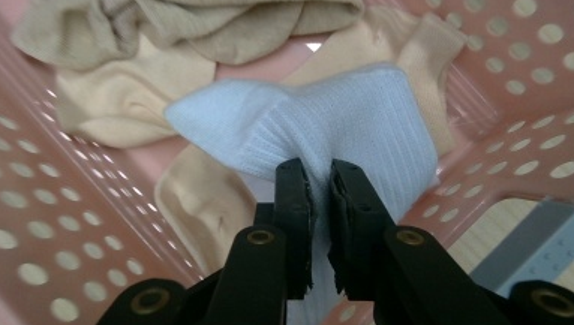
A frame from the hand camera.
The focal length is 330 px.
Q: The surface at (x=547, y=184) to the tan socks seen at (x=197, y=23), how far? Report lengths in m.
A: 0.161 metres.
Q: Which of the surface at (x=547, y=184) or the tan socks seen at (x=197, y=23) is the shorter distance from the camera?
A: The surface at (x=547, y=184).
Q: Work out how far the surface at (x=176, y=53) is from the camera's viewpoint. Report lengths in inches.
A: 6.7 inches.
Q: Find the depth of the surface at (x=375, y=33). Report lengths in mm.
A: 174 millimetres.
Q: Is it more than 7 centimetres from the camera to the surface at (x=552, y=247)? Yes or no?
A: Yes.
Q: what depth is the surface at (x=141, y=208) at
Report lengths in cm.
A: 16.8 centimetres.
